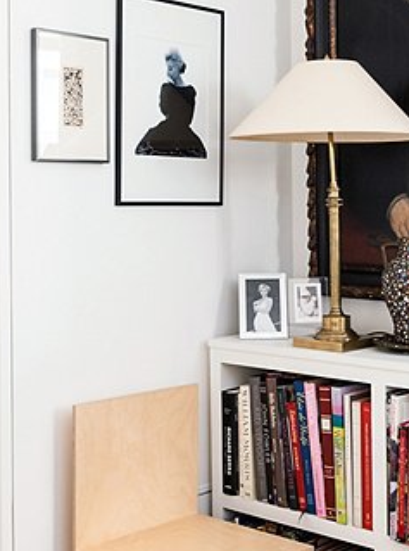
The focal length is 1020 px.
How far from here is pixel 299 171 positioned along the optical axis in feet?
9.11

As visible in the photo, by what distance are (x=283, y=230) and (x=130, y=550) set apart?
98 centimetres

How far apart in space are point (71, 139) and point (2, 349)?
1.59 feet

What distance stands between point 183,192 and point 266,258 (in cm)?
36

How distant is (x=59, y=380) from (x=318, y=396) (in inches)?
22.9

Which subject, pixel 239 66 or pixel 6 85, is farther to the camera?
pixel 239 66

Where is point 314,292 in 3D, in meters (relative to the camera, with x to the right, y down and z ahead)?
(0.28, 0.04, 2.59)

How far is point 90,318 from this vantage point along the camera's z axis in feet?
7.72

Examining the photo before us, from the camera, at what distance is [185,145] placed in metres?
2.53

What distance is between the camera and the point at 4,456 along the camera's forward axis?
7.21 ft

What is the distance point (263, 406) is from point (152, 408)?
266 mm

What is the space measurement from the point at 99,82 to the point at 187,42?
0.30 metres

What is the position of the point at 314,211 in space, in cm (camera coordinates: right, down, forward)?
(30, -17, 271)

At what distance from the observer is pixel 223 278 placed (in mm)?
2643

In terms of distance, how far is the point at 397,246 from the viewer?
247 cm

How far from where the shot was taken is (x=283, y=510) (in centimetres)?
242

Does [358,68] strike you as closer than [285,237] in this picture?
Yes

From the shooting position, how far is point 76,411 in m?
2.28

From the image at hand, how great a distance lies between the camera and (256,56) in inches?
106

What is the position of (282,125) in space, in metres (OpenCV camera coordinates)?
(0.17, -0.33, 2.23)

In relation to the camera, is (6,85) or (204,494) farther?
(204,494)
